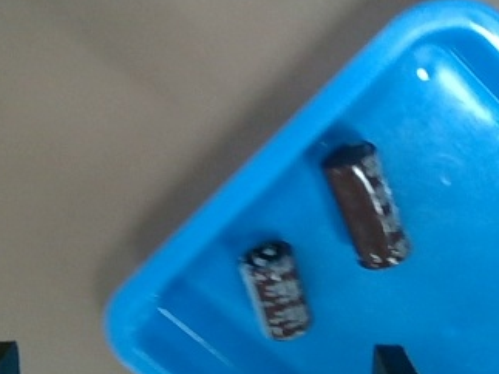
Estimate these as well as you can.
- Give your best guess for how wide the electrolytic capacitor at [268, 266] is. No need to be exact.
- Just about 3 cm.
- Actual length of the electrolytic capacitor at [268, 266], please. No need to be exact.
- around 5 cm
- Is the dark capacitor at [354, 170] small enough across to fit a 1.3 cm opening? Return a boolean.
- false
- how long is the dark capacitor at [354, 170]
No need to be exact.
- Maybe 7 cm.
